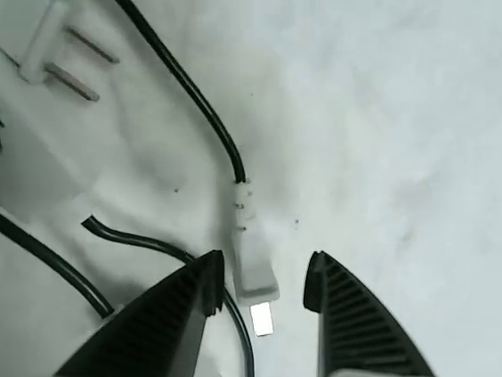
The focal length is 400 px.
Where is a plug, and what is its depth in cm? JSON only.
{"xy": [255, 280], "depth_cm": 13.6}
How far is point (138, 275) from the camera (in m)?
0.147
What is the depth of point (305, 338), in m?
0.160
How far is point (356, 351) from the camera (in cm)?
8.8
